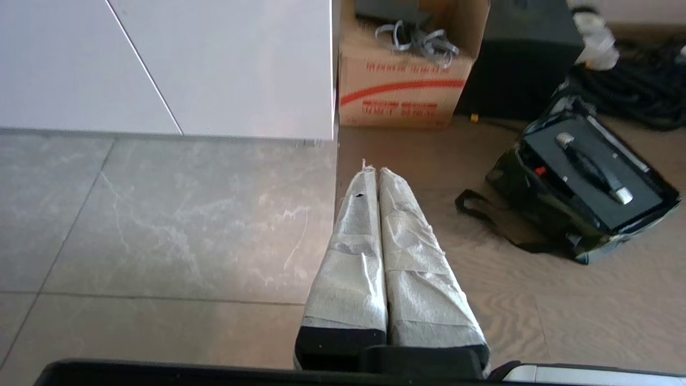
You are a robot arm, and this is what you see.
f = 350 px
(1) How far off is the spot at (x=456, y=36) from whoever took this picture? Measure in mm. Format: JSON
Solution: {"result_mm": 845}
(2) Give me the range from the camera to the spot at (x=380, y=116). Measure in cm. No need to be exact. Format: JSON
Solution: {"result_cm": 92}
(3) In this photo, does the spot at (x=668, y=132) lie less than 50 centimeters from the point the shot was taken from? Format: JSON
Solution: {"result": false}
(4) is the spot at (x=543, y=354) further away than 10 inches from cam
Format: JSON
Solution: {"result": true}
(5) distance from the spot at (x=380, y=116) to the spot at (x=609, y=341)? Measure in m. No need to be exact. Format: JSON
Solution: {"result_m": 0.71}
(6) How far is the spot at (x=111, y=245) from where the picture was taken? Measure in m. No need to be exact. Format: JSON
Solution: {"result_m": 0.77}
